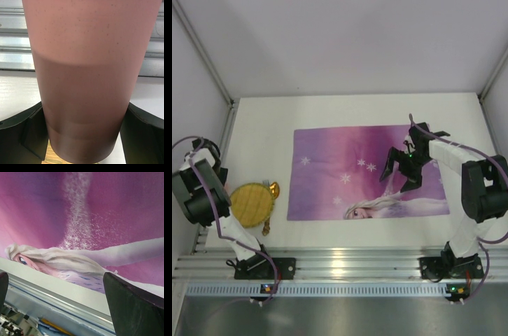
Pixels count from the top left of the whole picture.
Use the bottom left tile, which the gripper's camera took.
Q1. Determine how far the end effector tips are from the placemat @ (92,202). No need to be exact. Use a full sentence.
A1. From the end effector fingertips to the placemat @ (92,202) it is 3 in.

